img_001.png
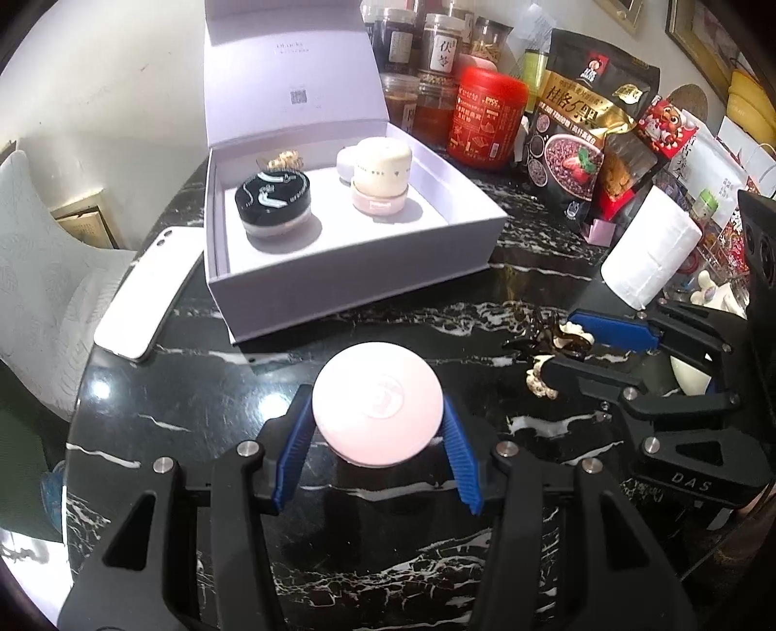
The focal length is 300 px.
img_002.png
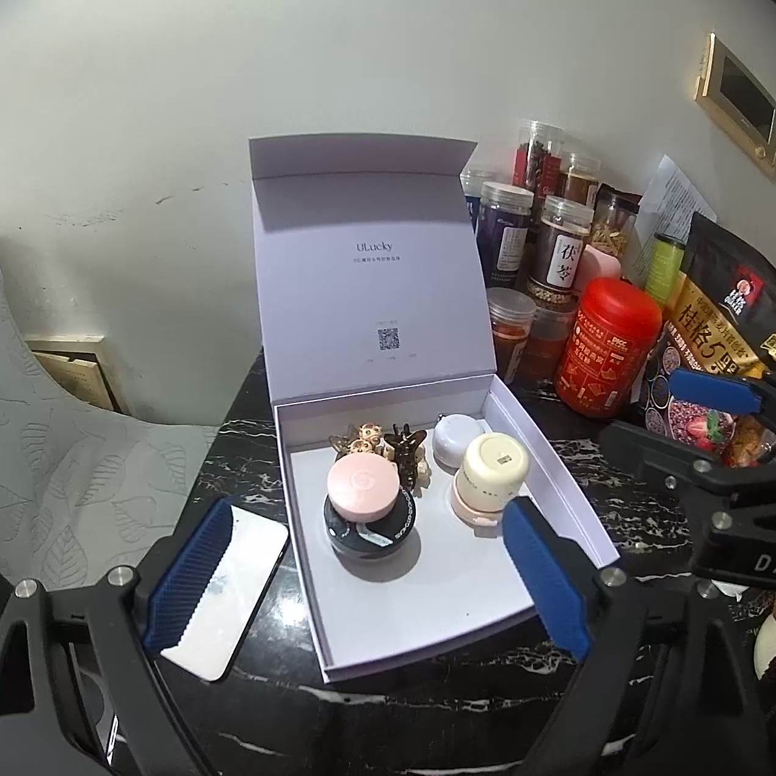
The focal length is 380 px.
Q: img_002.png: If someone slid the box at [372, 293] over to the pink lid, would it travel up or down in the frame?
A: down
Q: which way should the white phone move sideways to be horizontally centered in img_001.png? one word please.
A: right
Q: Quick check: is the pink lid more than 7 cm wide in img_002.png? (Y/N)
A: N
